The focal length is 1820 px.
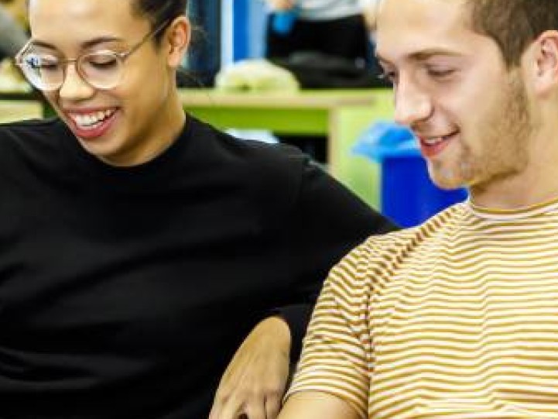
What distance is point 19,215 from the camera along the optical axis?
6.11 ft

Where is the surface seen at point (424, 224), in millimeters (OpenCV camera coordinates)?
(129, 13, 1617)

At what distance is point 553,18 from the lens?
1494mm

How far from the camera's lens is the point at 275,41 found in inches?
255

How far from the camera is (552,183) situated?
148cm

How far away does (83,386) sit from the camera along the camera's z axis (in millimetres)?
1808

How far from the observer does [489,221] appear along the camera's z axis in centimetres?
150

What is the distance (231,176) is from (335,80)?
3416mm

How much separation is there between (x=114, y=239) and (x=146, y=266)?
45 millimetres

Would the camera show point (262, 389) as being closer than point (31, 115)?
Yes

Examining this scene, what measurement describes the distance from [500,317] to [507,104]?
6.7 inches

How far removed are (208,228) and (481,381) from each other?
472 mm

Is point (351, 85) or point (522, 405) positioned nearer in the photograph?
point (522, 405)

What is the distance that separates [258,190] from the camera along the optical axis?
185 centimetres

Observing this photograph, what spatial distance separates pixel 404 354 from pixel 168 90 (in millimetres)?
514

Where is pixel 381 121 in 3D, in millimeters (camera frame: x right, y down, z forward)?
(244, -208, 4334)

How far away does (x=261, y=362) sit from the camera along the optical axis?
5.42ft

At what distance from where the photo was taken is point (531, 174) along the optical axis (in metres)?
1.48

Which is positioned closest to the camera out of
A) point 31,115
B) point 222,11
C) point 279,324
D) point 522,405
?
point 522,405

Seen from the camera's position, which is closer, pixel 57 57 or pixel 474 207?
pixel 474 207

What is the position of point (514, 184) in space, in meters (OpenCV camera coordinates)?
(0.19, -0.02, 1.48)

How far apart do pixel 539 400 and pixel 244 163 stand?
1.81 feet

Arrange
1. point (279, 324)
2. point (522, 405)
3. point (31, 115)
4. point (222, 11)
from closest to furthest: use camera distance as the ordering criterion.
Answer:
point (522, 405) → point (279, 324) → point (31, 115) → point (222, 11)
